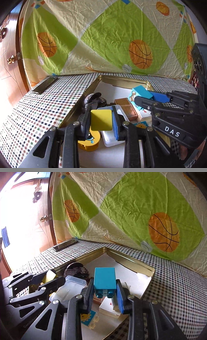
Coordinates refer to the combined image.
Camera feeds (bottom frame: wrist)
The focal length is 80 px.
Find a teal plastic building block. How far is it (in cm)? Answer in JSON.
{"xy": [105, 280], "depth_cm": 11.1}
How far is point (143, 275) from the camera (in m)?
0.218
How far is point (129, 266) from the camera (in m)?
0.248
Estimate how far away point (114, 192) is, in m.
0.246
